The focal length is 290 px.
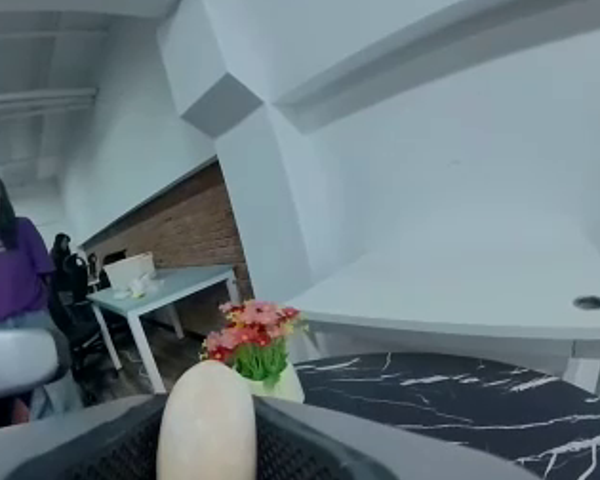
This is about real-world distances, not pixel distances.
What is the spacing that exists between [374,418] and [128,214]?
3013 millimetres

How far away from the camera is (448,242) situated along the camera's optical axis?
42.09 inches

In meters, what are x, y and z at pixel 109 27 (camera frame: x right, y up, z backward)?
(-1.542, 1.962, -1.868)

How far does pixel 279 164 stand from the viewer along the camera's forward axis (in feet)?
3.942

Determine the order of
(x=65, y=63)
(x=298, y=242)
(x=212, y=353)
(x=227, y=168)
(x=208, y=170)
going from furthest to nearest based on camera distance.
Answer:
(x=65, y=63)
(x=208, y=170)
(x=227, y=168)
(x=298, y=242)
(x=212, y=353)

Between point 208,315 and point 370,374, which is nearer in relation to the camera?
point 370,374

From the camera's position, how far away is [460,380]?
17.53 inches

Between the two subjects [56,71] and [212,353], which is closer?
[212,353]

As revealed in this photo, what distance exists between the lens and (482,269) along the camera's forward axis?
0.764 m

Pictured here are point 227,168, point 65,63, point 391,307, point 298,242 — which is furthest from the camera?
point 65,63

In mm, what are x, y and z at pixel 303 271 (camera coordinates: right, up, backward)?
(19, -136, -1266)

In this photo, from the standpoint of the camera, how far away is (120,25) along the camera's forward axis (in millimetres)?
1767

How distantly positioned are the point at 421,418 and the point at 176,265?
2.424 metres

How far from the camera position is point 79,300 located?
210.2cm

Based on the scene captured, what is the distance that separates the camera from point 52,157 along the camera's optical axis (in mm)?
3653

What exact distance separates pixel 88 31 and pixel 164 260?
2.281m

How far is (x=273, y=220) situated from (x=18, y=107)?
2.877 m

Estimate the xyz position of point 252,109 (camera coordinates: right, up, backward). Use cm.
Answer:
(-18.6, 57.2, -119.8)

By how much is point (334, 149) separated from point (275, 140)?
255mm

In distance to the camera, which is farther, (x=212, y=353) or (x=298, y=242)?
(x=298, y=242)

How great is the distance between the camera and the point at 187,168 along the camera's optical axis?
1734 millimetres

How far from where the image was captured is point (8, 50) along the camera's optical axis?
4.861 ft

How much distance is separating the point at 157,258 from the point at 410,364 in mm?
2669
